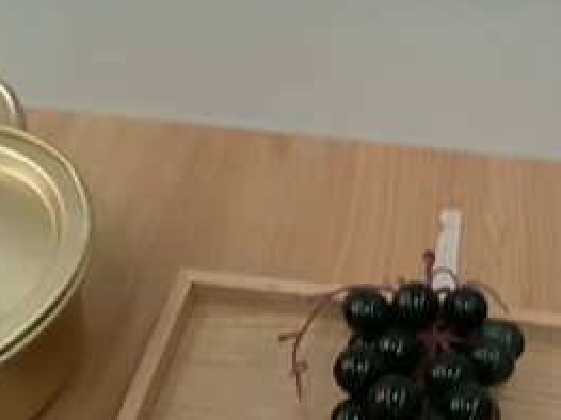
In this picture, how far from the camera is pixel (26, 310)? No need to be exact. It's about 0.34 m away.
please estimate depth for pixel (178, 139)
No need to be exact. Estimated at 0.54 m.
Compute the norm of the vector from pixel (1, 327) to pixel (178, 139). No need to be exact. Around 0.23 m.
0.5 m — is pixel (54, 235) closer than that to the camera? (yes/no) Yes
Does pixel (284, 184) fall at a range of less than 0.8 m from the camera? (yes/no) Yes
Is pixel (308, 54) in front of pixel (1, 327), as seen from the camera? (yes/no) No
